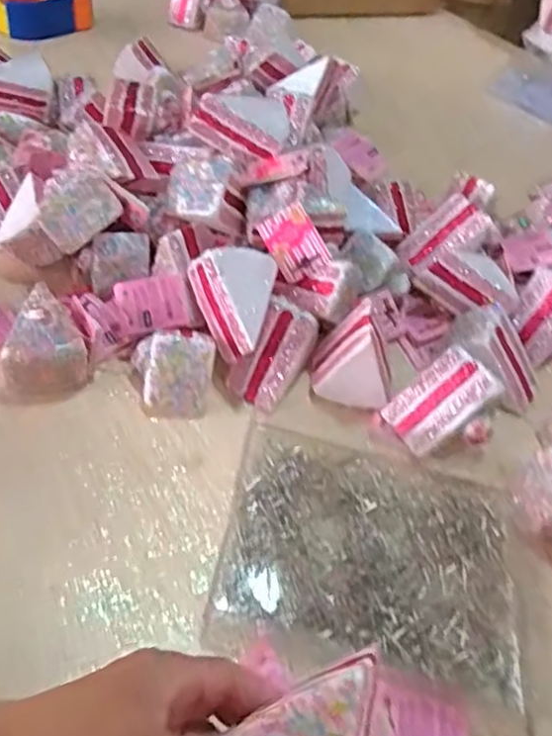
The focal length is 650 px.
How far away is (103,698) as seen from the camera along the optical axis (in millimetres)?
308

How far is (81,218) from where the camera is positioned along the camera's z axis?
0.569 m

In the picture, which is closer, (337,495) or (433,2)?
(337,495)

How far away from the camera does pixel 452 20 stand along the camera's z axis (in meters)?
1.175

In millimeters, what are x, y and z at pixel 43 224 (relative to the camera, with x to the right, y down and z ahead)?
(-215, -132, 567)

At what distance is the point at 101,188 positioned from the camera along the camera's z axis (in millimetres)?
573

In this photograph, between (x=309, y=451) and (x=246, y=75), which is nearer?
(x=309, y=451)

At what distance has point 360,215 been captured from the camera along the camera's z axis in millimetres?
688

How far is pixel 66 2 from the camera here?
2.958 ft

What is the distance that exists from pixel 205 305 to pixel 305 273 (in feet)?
0.316

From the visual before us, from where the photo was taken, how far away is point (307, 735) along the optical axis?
301mm

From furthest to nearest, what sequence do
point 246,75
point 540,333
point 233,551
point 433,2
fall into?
point 433,2
point 246,75
point 540,333
point 233,551

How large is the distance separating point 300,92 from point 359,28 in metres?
0.571

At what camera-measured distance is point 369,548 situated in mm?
523

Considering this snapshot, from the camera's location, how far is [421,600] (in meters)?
0.507

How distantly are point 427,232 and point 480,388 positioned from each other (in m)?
0.201

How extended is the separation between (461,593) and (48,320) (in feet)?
1.228

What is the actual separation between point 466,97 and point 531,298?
1.762ft

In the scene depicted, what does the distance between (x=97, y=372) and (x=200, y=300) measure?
0.114 m

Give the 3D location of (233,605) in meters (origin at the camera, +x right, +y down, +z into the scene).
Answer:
(-0.032, 0.160, 0.489)

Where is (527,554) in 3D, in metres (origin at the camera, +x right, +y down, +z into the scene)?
(0.186, 0.134, 0.552)

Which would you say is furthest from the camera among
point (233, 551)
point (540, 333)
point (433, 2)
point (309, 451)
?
point (433, 2)

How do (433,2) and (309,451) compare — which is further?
(433,2)
